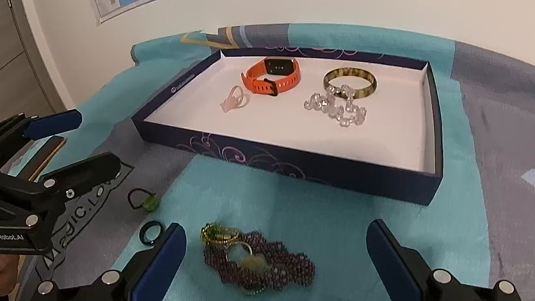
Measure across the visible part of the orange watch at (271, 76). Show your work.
Physical size ≈ 7.0 cm
Opposite edges: (246, 88), (298, 64)
Size in pixels = √((298 − 246)² + (88 − 64)²) = 57 px
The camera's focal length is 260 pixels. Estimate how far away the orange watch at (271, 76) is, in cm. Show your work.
Distance = focal length × physical size ÷ size in pixels = 260 × 7.0 ÷ 57 = 31.9 cm
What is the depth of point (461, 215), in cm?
14.0
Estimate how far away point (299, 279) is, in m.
0.13
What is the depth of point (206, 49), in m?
0.46
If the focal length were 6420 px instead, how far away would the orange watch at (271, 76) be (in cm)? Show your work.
Distance = focal length × physical size ÷ size in pixels = 6420 × 7.0 ÷ 57 = 788.4 cm
